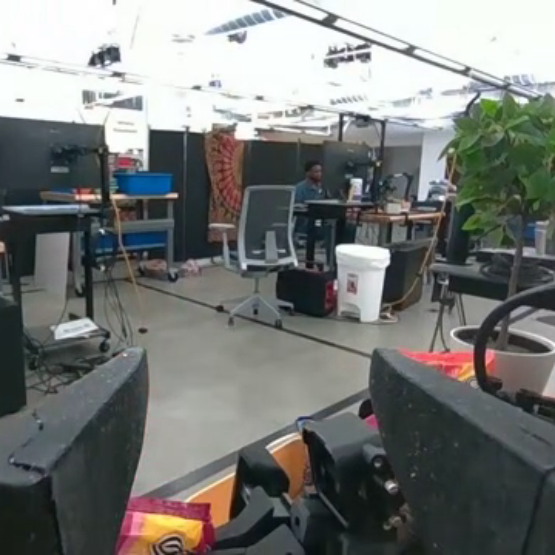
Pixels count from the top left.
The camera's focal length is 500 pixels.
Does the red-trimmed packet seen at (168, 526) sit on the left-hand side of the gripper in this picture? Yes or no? yes
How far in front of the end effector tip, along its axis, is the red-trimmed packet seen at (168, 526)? Close to 0.108m.
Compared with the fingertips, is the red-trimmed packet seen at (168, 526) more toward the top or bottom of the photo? The red-trimmed packet seen at (168, 526) is closer to the bottom edge than the fingertips.
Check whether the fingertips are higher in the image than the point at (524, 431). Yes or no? Yes.
